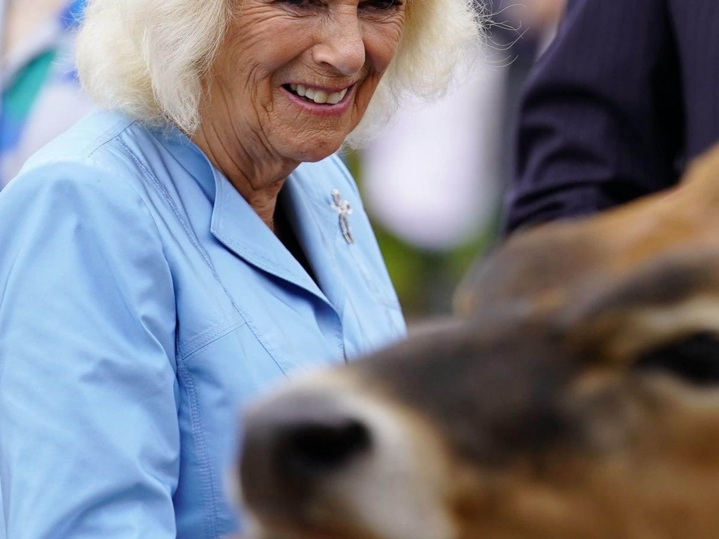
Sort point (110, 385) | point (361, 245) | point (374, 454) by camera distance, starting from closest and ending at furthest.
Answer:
point (374, 454) < point (110, 385) < point (361, 245)

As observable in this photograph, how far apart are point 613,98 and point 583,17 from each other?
0.17 m

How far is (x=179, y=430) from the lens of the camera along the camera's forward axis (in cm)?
571

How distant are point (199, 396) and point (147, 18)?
2.11ft

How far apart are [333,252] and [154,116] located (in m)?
0.74

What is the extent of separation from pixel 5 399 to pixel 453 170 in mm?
13868

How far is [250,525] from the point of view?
3.95 m

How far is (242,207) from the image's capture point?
20.3ft

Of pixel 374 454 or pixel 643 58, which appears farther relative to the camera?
pixel 643 58

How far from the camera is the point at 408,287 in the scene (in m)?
21.5

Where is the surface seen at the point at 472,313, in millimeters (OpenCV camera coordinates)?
(112, 44, 4351)

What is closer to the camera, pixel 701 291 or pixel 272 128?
pixel 701 291

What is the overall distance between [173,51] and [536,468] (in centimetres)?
217

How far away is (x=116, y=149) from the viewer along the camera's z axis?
5926mm

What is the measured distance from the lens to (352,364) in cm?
412

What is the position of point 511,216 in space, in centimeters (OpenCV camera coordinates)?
(26, -9, 760)

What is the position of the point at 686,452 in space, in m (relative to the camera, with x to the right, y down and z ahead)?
(0.31, 0.17, 4.10)

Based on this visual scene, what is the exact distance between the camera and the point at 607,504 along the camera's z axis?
159 inches

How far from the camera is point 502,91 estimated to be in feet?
54.8

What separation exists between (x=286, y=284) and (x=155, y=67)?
378 mm

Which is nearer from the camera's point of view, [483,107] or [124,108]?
[124,108]

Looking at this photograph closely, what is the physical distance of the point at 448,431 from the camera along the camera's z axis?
12.9 feet

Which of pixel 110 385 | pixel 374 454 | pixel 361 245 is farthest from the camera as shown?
pixel 361 245
